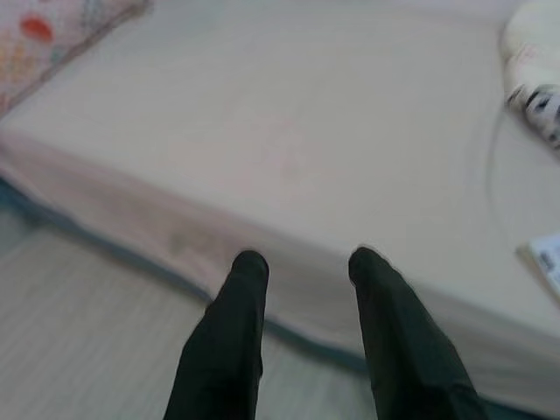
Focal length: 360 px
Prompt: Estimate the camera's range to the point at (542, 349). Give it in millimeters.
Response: Depth: 409 millimeters.

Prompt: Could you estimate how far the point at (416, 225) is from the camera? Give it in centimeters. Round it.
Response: The depth is 50 centimeters.

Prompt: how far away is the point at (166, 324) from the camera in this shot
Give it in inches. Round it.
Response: About 33 inches.

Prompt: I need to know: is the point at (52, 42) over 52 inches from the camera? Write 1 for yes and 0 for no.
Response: 0

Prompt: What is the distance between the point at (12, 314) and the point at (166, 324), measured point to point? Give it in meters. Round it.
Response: That's roughly 0.39 meters.

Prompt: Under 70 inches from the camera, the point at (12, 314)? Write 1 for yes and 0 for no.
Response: 1

